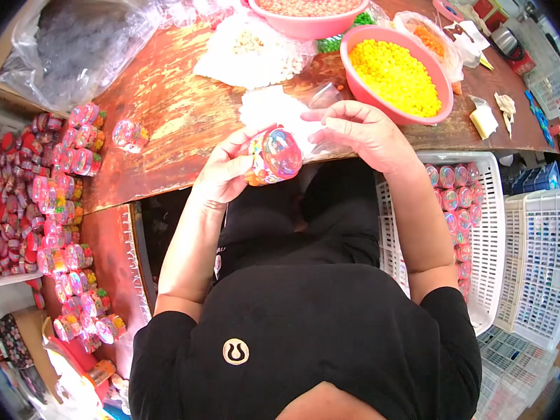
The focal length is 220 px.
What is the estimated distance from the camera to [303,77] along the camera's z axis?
408 mm

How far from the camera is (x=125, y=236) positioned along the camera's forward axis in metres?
0.403

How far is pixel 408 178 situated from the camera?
24.0cm

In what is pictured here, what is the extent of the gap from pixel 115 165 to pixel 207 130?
10.49 inches

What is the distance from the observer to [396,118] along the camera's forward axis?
0.315 meters

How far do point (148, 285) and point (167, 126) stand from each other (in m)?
0.377

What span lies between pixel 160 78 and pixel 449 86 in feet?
2.278

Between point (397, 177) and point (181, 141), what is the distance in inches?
16.11

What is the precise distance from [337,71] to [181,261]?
498mm

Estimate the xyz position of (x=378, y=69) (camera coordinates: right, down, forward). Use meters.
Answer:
(0.217, -0.313, 0.365)

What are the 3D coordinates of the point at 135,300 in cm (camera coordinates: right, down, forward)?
(-34.8, 21.5, 39.9)

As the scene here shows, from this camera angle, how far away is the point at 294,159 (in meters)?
0.271

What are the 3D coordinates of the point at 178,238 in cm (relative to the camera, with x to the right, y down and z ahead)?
(-16.3, 4.6, 31.7)

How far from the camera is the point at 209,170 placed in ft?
0.887

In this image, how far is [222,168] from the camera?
25.6cm

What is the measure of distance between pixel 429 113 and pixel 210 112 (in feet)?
1.474

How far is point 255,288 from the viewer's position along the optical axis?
0.890ft

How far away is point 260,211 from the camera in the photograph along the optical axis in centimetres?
56.6
